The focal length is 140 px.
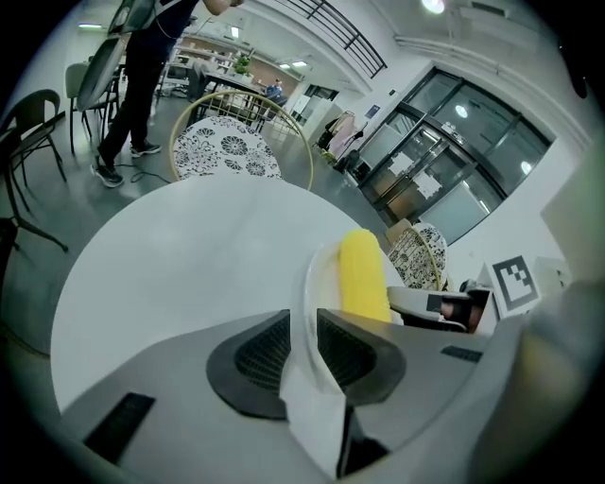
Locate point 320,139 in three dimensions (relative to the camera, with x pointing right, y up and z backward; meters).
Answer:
(0.485, 3.017, -3.743)

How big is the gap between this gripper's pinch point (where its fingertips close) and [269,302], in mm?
42

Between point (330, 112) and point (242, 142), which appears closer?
point (242, 142)

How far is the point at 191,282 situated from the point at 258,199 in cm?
12.9

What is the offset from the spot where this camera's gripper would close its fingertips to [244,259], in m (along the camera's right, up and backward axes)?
(-0.066, 0.035, -0.021)

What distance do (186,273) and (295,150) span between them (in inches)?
136.93

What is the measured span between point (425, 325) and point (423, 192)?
3751 mm

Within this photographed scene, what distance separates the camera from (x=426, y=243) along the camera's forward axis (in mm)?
472

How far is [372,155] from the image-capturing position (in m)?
3.432

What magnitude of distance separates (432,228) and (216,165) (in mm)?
855

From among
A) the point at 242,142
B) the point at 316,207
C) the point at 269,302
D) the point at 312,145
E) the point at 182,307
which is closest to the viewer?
the point at 182,307

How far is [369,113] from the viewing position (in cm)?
299.0

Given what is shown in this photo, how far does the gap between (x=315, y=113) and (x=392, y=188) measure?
359.7 cm

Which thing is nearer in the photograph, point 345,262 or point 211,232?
point 211,232

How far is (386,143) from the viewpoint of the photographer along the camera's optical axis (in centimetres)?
312.9

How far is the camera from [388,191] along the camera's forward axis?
320.7 centimetres

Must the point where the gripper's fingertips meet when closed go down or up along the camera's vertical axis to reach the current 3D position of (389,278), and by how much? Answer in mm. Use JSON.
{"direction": "down", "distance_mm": 29}

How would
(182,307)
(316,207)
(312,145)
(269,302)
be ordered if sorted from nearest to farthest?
(182,307) < (269,302) < (316,207) < (312,145)

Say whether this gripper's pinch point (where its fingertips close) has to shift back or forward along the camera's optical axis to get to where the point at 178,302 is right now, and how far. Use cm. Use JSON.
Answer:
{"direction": "back", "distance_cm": 3.2}

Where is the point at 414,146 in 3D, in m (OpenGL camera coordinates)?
(2.707, 2.325, -2.620)

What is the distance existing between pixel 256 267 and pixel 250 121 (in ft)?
6.437

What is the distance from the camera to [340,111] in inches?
133.95

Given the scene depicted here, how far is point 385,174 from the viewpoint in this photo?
3.234 meters

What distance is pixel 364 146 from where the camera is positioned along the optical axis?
11.645 feet

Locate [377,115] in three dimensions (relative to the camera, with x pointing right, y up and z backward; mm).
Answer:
(1955, 3341, -2852)

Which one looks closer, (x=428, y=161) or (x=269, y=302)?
(x=269, y=302)

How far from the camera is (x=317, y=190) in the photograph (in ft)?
7.566
